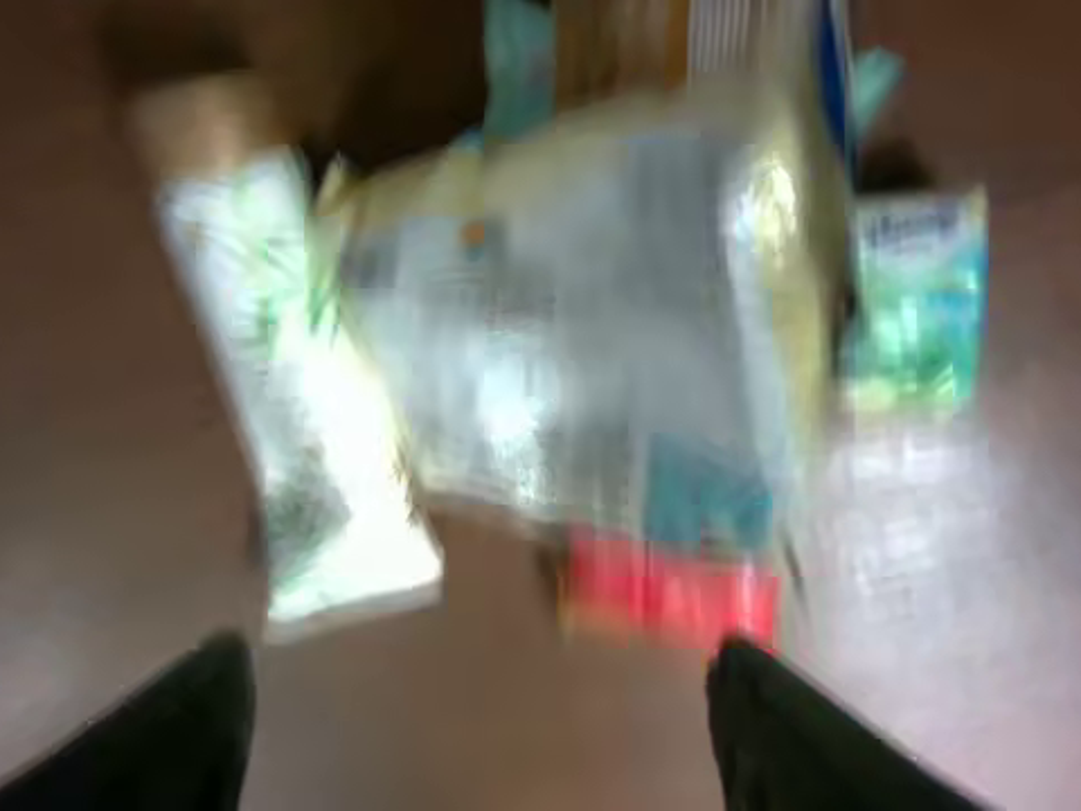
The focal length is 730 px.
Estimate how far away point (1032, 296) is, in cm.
28.0
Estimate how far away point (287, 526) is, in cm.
31.3
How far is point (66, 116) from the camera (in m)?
0.284
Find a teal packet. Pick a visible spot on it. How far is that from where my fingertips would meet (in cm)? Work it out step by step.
Where the fingertips would meet: pixel (476, 671), depth ≈ 9.5 cm
Teal packet: pixel (922, 235), depth ≈ 26.5 cm
Forward = object depth - fingertip depth = 26.5 - 9.5 = 17.0 cm
Right of the fingertips ≈ 16.3 cm
Down from the fingertips ≈ -9.6 cm
Total distance = sqrt(forward^2 + right^2 + down^2) = sqrt(17.0^2 + 16.3^2 + (-9.6)^2) = 25.4 cm
